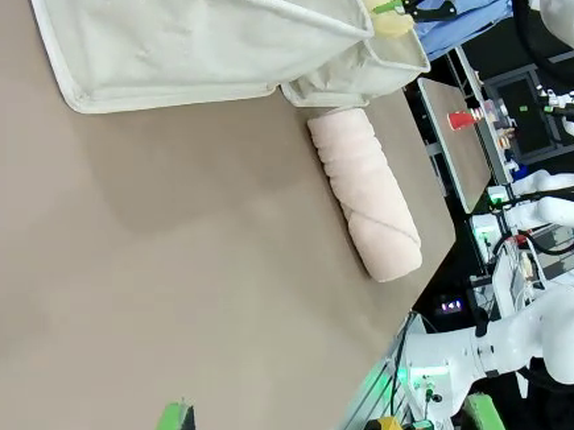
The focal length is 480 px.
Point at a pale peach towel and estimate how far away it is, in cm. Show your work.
Position in the image: (363, 193)
Edge pixels: (335, 111), (401, 276)
Apparent size = sqrt((401 - 335)**2 + (276 - 111)**2) = 178 px
Actual size ~ 21.1 cm
Distance from the camera = focal length * actual size / apparent size = 480 * 21.1 / 178 = 56.9 cm
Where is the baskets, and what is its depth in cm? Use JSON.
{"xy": [193, 34], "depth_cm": 25.1}
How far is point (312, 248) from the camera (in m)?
0.494
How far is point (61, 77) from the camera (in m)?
0.262
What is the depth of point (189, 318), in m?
0.325
